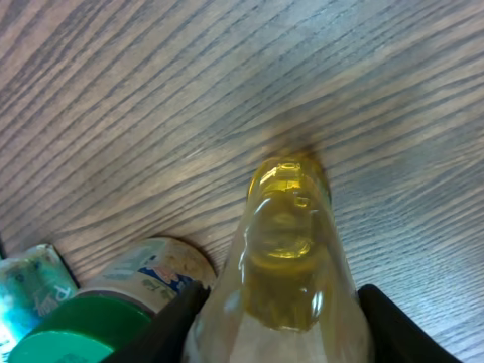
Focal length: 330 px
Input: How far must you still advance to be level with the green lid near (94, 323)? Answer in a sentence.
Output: Along where the gripper points, the separation between its tips and the green lid near (94, 323) is 22 millimetres.
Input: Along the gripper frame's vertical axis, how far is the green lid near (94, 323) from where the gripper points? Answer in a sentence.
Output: The tool-frame vertical offset from the gripper line to the green lid near (94, 323) comes out to 36 millimetres down.
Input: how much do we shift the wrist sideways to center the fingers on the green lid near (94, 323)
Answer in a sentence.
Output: To be in line with the green lid near (94, 323), the fingertips should slide 80 millimetres left.
